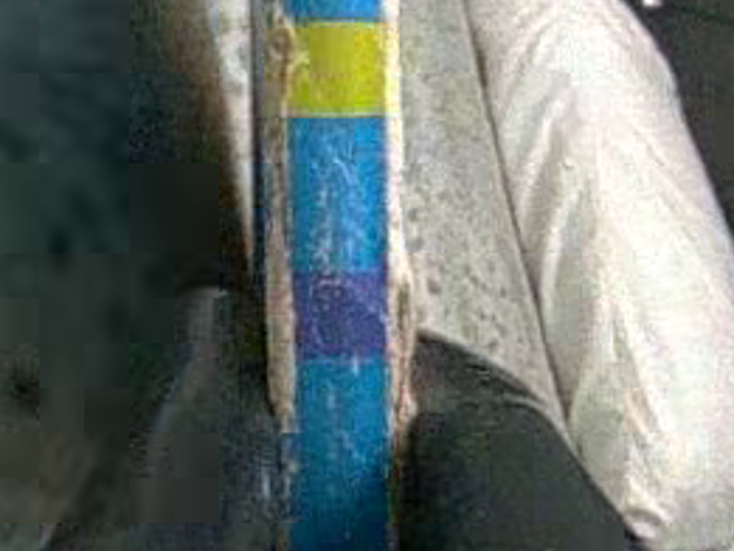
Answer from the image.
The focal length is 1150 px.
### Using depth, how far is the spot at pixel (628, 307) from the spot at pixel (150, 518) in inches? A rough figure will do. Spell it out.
thirty-five inches

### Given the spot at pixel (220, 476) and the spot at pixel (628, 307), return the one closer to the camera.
the spot at pixel (220, 476)

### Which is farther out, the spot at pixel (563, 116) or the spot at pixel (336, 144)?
the spot at pixel (563, 116)

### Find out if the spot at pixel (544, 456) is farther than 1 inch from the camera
yes

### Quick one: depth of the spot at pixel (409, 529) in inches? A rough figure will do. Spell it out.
three inches

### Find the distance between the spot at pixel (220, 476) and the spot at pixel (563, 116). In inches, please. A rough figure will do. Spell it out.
thirty-six inches

